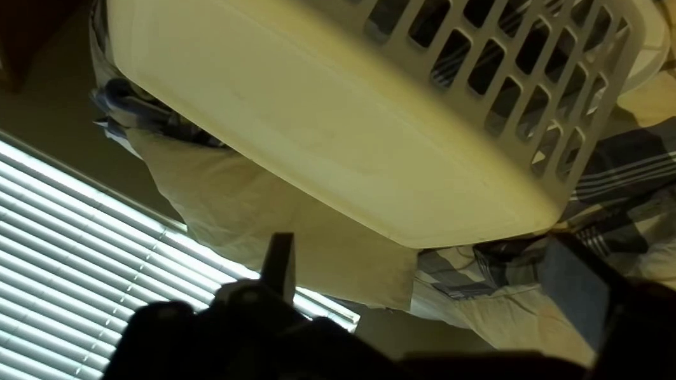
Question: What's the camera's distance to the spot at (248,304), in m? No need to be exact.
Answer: 0.11

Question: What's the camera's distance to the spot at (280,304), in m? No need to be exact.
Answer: 0.11

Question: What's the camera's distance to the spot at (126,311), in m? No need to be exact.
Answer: 1.36

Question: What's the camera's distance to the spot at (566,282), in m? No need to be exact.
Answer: 0.15

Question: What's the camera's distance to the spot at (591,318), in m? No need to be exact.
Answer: 0.13

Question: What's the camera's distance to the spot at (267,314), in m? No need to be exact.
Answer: 0.11

